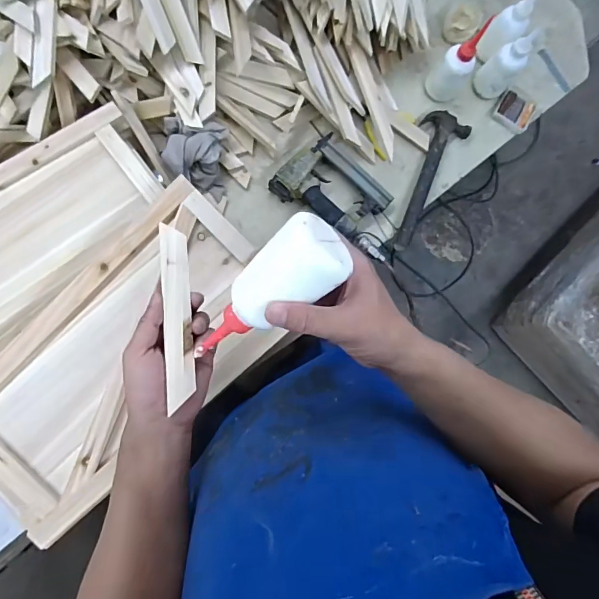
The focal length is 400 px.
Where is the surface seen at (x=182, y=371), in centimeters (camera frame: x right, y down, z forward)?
(-11.6, 7.1, 39.7)

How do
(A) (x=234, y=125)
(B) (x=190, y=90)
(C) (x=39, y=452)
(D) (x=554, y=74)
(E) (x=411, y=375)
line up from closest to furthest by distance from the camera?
(E) (x=411, y=375) < (C) (x=39, y=452) < (B) (x=190, y=90) < (A) (x=234, y=125) < (D) (x=554, y=74)

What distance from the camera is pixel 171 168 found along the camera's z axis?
2.212 feet

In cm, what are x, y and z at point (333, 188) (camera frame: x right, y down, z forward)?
(6.4, -20.8, 75.0)

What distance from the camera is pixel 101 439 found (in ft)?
1.693

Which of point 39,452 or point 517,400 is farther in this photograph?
point 39,452

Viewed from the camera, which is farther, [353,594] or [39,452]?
[39,452]

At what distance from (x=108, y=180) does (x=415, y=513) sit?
604mm

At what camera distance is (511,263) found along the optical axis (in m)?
1.465

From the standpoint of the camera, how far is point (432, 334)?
1479mm

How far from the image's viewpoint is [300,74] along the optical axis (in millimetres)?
714

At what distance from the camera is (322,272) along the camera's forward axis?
1.001ft

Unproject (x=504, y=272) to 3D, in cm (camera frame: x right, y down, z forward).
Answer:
(74.6, -10.0, 145.7)

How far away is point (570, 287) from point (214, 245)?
43.08 inches

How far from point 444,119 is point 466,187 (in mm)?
786

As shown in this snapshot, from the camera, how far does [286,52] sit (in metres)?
0.693

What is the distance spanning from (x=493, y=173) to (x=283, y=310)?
4.799ft

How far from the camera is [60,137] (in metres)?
0.608

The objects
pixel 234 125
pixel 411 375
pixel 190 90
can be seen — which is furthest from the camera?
pixel 234 125

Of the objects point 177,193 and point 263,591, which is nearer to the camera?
point 263,591

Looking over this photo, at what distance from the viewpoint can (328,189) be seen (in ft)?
2.468

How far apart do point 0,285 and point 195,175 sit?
0.345 m

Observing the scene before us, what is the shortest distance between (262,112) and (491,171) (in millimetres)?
1091
